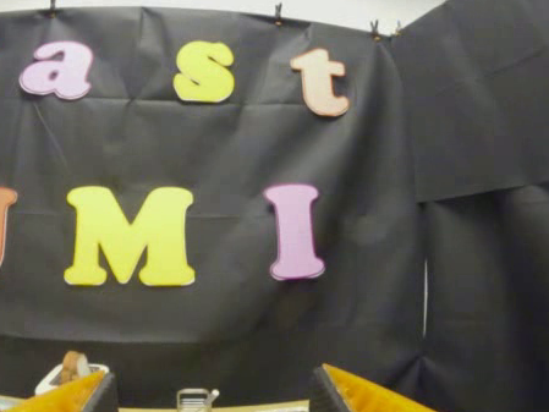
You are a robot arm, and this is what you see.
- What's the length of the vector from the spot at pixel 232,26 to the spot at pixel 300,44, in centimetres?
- 25.0 centimetres
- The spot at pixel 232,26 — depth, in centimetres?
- 130.2 centimetres
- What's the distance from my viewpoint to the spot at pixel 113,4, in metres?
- 1.273 metres
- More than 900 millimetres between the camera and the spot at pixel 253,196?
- yes
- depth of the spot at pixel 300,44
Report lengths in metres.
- 1.322 metres
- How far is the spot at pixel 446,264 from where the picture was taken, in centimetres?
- 110.6 centimetres
